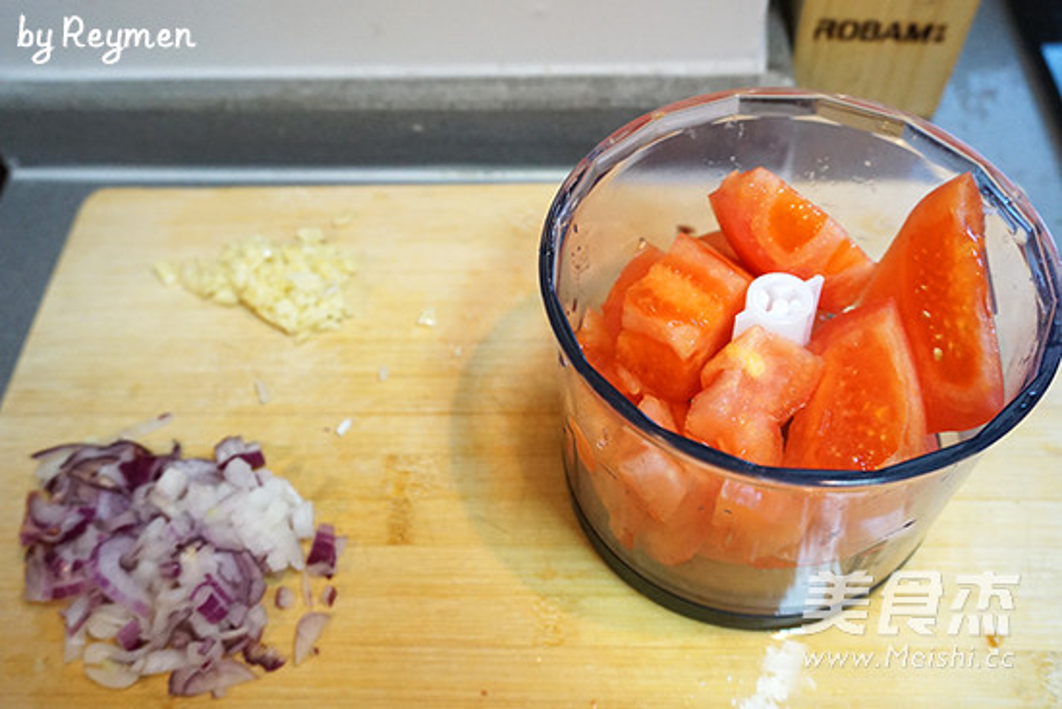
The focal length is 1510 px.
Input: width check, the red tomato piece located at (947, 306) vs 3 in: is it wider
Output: No.
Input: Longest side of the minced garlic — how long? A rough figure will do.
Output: 2 in.
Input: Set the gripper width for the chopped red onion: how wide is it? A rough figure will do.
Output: 3 in.
